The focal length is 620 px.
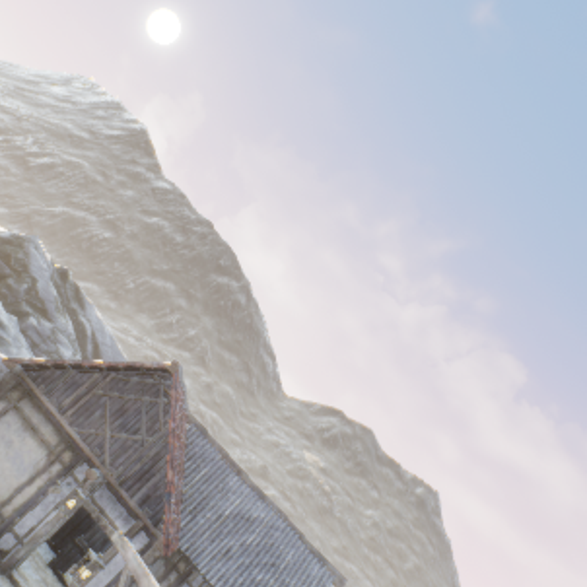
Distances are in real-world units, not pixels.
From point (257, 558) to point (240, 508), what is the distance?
1669mm

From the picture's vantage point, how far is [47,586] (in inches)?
659

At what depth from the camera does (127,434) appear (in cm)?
1562

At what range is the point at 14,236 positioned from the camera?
3454 cm

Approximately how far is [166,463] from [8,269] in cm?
2151

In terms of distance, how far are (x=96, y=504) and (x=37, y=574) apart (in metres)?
3.43

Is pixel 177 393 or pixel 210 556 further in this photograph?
pixel 210 556

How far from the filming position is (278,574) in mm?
20671

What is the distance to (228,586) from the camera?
19.4 meters

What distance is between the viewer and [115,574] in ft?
48.7

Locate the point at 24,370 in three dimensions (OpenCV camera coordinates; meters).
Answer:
(-6.98, 1.93, 15.77)

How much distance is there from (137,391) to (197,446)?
6953 mm

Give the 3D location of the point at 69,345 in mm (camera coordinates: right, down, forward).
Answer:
(-12292, 2702, 33306)

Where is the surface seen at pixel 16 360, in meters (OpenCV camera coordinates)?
(-6.92, 1.62, 15.18)

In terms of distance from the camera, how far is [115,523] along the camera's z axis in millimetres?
15193

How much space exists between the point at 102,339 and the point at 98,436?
22.3 m

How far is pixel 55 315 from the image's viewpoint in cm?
3319

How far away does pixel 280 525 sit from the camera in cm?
2200

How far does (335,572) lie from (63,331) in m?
19.4
